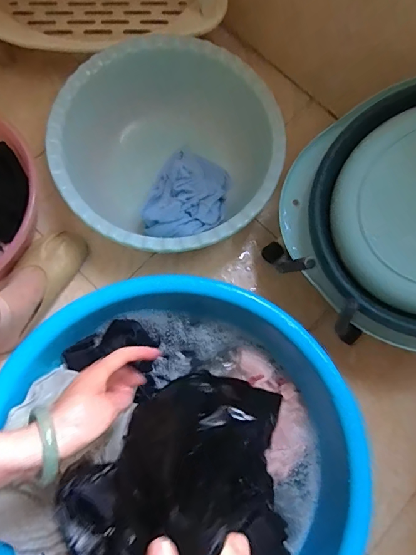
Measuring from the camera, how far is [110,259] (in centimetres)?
72.3

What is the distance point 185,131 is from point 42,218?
0.32 m

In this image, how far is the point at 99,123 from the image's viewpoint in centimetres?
70.6

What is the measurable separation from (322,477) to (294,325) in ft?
0.75

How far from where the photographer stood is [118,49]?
26.53 inches

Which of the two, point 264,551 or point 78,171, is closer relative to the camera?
point 264,551

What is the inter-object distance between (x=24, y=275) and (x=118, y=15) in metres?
0.52

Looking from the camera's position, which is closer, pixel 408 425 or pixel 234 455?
pixel 234 455

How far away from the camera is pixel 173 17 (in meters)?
0.74

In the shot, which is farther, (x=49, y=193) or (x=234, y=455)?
(x=49, y=193)

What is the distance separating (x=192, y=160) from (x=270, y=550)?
622 mm

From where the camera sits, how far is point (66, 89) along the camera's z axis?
2.134 feet

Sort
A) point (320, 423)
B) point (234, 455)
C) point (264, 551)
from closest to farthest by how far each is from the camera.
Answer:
point (234, 455) → point (264, 551) → point (320, 423)

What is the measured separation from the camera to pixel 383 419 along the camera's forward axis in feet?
2.16

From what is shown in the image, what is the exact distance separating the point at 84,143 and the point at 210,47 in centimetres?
27.7

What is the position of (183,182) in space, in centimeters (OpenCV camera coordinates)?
(-4.2, -16.1, 67.2)

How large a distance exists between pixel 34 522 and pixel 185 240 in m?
0.41

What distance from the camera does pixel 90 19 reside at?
74.1 cm

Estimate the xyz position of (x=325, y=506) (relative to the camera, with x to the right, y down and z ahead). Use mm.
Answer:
(163, 318, 548)

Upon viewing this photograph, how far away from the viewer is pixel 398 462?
64.1 centimetres

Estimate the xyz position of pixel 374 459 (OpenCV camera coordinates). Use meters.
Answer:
(0.274, 0.299, 0.649)

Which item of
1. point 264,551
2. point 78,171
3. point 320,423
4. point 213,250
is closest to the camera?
point 264,551

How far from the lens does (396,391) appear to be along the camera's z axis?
26.23 inches
